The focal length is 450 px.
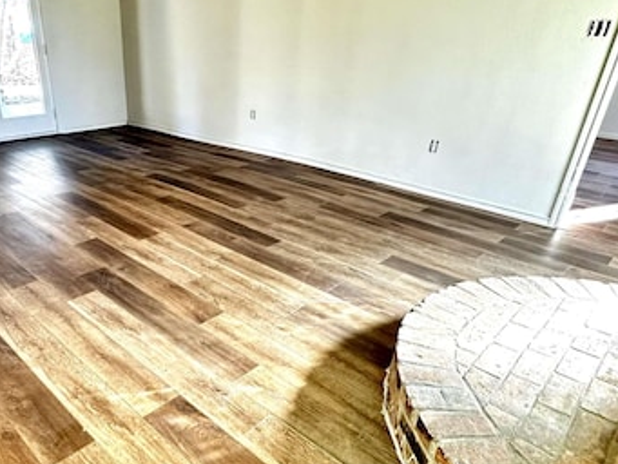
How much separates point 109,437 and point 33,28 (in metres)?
5.51

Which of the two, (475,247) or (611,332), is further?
(475,247)

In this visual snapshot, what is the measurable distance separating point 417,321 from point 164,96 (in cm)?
513

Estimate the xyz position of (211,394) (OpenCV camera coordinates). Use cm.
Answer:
(-40, 64, 167)

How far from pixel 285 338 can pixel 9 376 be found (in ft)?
3.99

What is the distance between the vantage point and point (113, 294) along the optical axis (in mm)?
2235

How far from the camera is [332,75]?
4510 millimetres

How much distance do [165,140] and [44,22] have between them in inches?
77.8

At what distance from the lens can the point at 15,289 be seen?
2155 millimetres

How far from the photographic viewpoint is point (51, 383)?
1.57m

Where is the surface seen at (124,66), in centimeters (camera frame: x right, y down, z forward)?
(-268, -235, 615)

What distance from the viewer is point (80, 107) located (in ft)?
18.7

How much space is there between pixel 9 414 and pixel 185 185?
2877mm

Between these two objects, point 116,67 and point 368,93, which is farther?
point 116,67

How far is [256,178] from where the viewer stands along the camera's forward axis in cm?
441

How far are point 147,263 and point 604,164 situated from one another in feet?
17.3

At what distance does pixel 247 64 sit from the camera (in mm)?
5028

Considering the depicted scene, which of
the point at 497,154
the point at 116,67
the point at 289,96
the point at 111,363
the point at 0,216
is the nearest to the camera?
the point at 111,363

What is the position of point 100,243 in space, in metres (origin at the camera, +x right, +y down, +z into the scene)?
(-1.41, 0.08, 2.77)

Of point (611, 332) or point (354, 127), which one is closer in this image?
point (611, 332)

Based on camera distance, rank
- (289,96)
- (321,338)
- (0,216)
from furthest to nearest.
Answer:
1. (289,96)
2. (0,216)
3. (321,338)

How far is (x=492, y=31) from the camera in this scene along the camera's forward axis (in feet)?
12.3

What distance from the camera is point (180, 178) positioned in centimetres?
425
